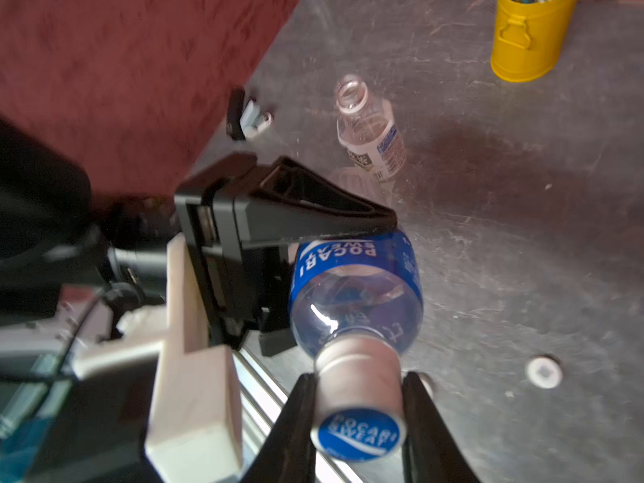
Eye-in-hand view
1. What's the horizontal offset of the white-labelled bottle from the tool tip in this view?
0.011 metres right
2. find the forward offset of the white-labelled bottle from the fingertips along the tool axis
0.219 metres
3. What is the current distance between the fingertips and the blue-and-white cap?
0.018 metres
